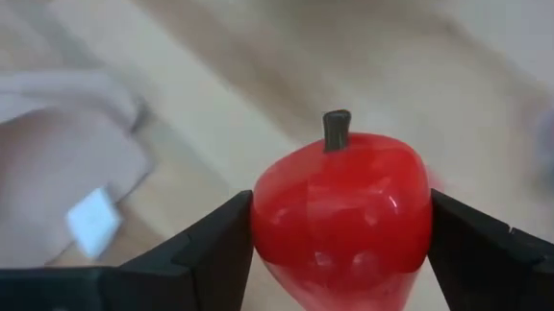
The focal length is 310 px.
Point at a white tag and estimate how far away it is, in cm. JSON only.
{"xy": [92, 218], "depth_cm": 18.0}
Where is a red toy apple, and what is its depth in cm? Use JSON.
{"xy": [342, 204], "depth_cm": 7.8}
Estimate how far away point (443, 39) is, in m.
0.21
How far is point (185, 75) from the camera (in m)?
0.20
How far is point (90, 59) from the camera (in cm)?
20.8
